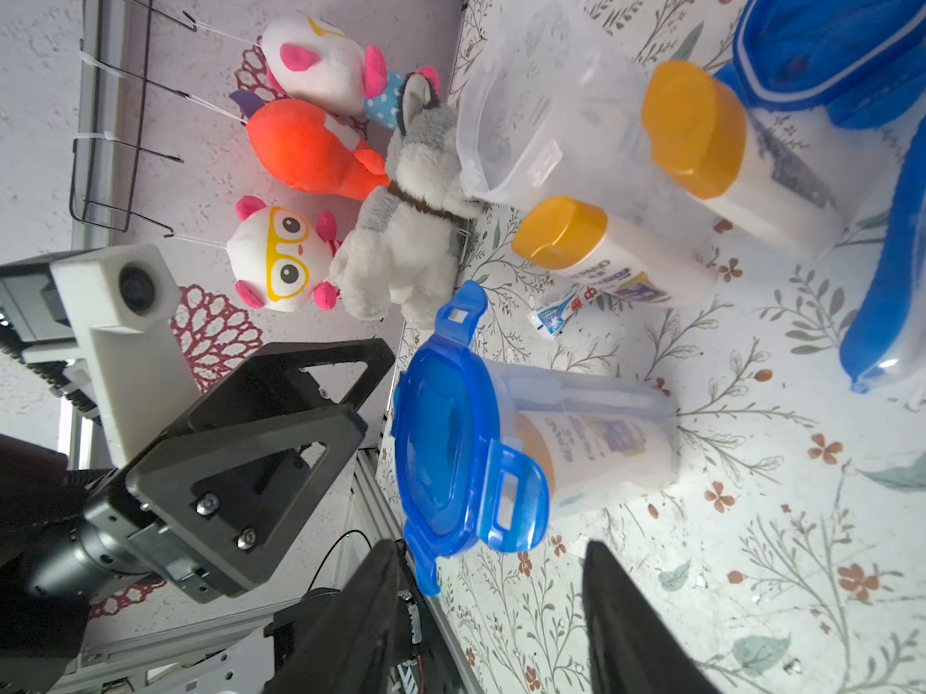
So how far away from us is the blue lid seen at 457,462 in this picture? Its depth is about 14.9 centimetres.
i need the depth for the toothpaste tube About 30.6 centimetres from the camera.
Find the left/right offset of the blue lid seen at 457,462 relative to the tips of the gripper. 1.3 centimetres left, more or less.
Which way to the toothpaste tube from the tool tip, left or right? I'm going with right.
